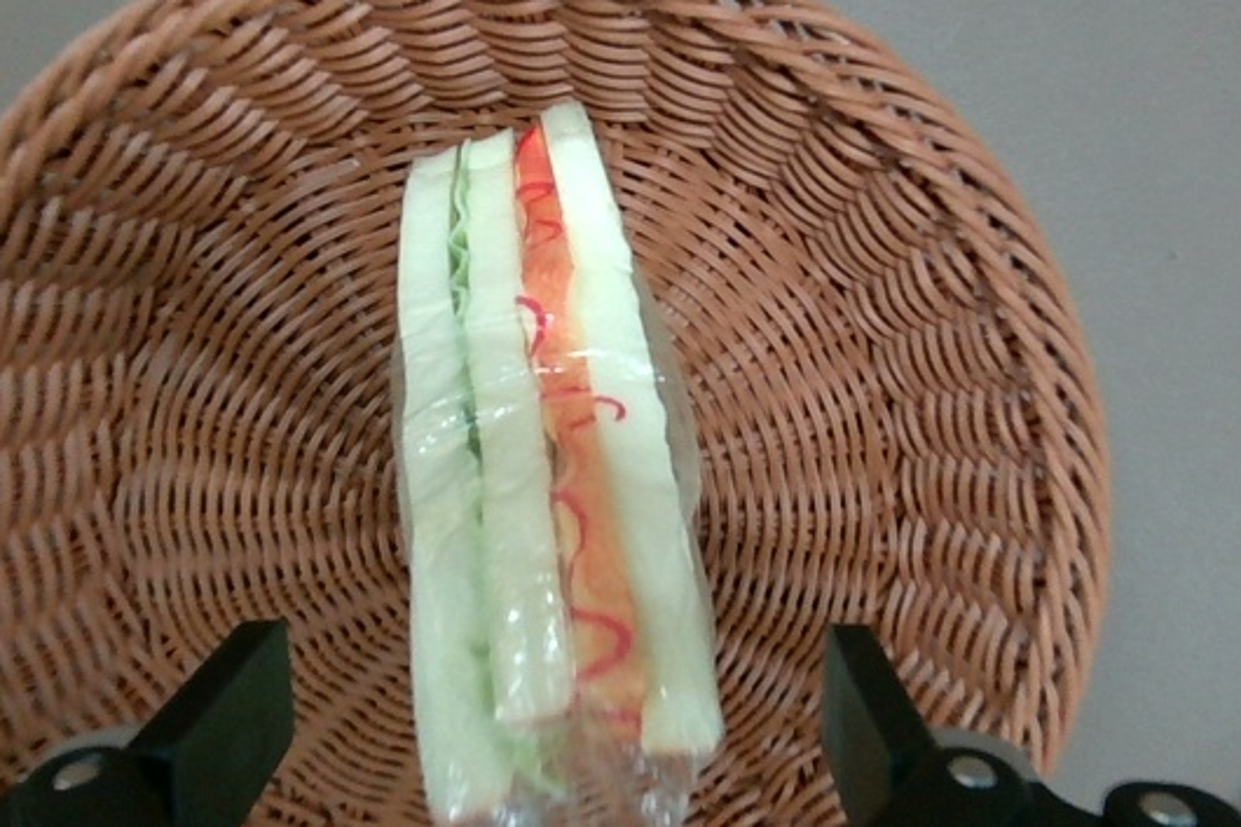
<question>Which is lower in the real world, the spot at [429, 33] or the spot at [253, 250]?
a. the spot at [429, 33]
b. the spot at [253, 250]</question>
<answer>b. the spot at [253, 250]</answer>
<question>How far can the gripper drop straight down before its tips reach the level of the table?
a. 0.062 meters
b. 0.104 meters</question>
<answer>b. 0.104 meters</answer>
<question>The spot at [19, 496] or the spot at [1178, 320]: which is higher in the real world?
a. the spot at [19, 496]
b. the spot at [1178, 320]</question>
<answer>a. the spot at [19, 496]</answer>
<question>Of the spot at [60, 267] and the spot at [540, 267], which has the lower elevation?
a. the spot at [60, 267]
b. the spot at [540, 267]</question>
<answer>a. the spot at [60, 267]</answer>
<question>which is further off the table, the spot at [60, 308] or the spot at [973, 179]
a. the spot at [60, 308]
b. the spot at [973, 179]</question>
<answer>b. the spot at [973, 179]</answer>
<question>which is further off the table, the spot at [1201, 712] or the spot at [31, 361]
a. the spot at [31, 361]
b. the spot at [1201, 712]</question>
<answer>a. the spot at [31, 361]</answer>
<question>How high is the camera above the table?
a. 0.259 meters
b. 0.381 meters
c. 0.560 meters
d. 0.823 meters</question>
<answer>a. 0.259 meters</answer>
